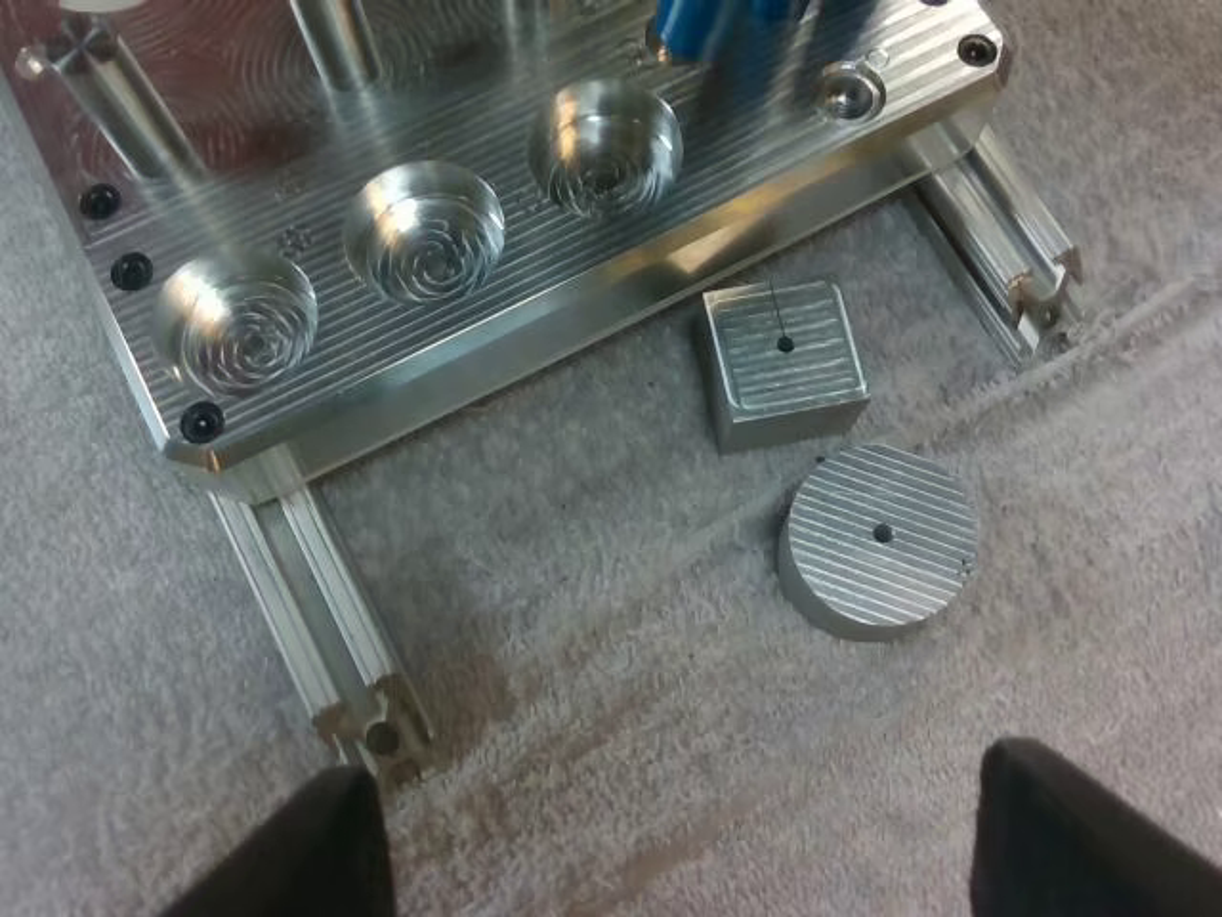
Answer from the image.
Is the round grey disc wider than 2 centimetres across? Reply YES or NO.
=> YES
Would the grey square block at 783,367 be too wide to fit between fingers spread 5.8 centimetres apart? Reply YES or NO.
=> NO
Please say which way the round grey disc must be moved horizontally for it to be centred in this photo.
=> left
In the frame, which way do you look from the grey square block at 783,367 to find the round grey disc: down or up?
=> down
